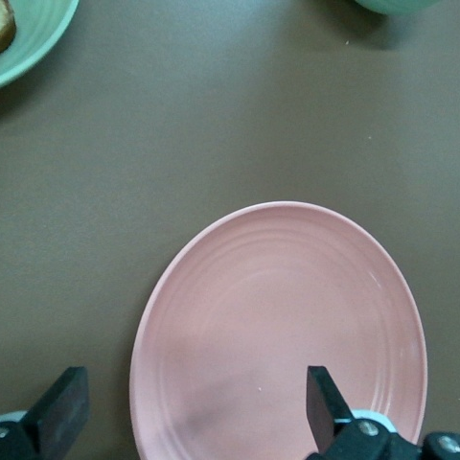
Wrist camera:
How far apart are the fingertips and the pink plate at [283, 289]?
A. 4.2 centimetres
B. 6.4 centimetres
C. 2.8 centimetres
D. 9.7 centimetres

D

